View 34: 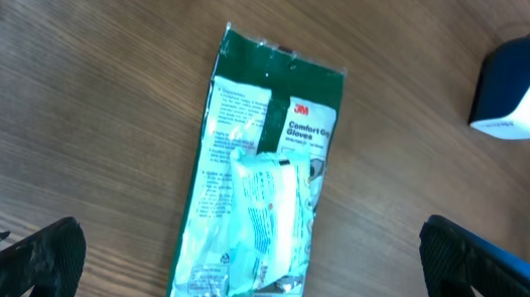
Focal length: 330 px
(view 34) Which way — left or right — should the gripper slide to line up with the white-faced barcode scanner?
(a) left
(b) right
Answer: b
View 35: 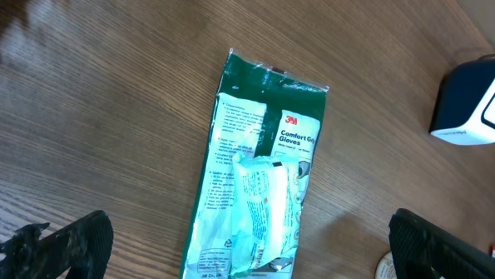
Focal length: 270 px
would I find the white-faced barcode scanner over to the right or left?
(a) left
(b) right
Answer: b
